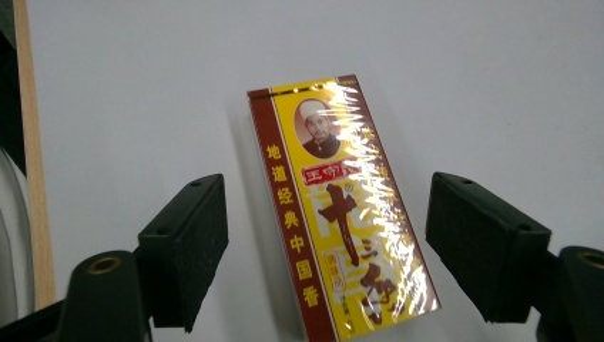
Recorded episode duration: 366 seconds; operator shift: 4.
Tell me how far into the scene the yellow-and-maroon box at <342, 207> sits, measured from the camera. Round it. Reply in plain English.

From the viewpoint of this photo, the yellow-and-maroon box at <342, 207> is 5 in away.

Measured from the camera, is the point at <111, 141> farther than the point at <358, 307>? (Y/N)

Y

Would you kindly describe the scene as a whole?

A shiny yellow and maroon box printed with Chinese characters and a portrait of a man in a pale hat lies on a plain, light-coloured surface. Two black gripper fingers extend into view on either side of it. A light brown edge of the surface is visible on the left.

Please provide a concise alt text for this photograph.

A yellow and maroon box with Chinese lettering and an oval portrait rests on a pale surface between two black gripper fingers.

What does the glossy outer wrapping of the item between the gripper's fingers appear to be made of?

The wrapping appears to be made of clear plastic film.

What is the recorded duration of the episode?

The recorded duration of the episode is 366 seconds.

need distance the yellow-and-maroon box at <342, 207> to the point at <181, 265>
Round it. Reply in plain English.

The vector from the yellow-and-maroon box at <342, 207> to the point at <181, 265> has a length of 3 in.

